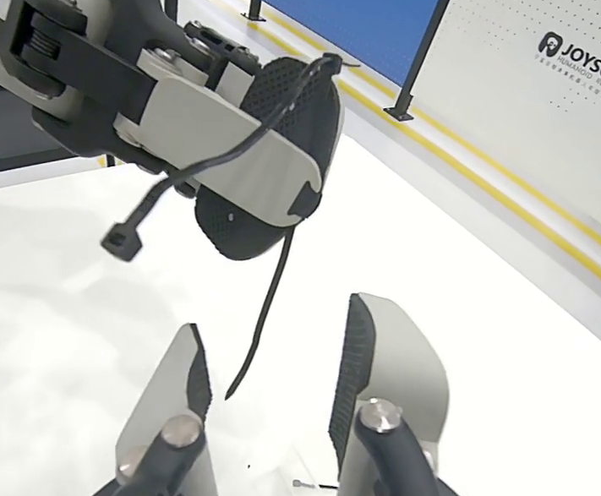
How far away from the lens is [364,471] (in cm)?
7.5

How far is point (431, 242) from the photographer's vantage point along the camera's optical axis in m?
0.526

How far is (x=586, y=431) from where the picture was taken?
37.9cm

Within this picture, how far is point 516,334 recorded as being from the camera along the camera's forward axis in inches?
17.71

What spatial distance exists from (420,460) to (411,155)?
4.840 ft

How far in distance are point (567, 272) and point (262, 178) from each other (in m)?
1.369

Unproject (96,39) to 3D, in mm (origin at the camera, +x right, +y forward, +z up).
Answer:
(-50, 105, 51)

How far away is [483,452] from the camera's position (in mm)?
331

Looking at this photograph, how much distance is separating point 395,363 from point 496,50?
1316mm

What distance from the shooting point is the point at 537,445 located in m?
0.351

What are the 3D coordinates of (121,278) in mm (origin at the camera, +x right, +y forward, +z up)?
(-154, 352, -24)

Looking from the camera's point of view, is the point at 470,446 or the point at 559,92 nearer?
the point at 470,446

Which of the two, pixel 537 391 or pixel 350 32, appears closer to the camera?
pixel 537 391

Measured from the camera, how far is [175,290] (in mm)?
359

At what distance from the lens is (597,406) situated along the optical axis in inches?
16.02

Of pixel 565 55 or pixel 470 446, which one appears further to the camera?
pixel 565 55

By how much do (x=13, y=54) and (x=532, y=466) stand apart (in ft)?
1.389
